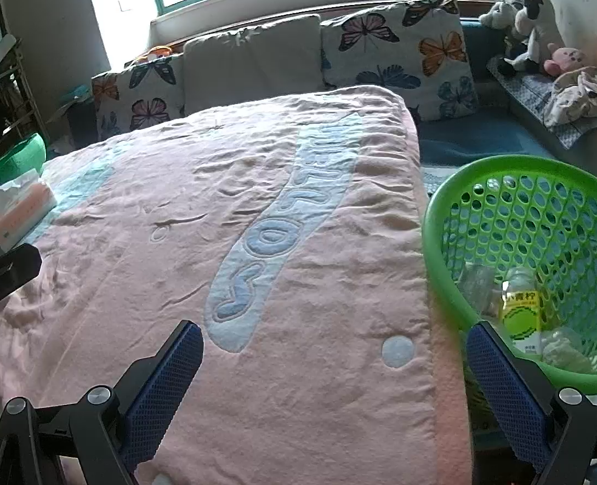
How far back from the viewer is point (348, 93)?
579mm

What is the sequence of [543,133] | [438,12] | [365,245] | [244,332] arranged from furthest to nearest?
[438,12], [543,133], [365,245], [244,332]

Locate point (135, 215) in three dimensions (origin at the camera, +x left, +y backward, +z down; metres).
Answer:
(0.218, -0.412, -0.034)

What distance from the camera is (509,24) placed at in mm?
924

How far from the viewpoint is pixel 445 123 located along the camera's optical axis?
3.509 ft

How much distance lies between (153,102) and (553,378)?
4.928ft

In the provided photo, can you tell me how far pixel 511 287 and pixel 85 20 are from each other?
2.051 m

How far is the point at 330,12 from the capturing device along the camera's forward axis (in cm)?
133.1

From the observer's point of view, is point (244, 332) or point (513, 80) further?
point (513, 80)

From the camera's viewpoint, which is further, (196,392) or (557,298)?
(557,298)

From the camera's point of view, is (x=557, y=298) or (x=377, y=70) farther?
(x=377, y=70)

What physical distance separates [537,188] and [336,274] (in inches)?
10.25

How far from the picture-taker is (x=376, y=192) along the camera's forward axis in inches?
12.78

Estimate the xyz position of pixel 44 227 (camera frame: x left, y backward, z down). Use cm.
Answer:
(46.4, -48.3, -2.1)

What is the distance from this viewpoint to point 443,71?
1036mm

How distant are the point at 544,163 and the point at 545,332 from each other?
0.191 metres

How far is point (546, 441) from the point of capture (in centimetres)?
5.2

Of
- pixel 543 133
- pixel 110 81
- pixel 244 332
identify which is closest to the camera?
pixel 244 332

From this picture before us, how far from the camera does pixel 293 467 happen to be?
16.4cm

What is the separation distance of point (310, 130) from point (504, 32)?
1.156m

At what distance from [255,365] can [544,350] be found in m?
0.282

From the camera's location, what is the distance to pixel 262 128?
52.7cm

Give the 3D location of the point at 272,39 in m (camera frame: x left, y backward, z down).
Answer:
(0.113, -1.091, -0.750)
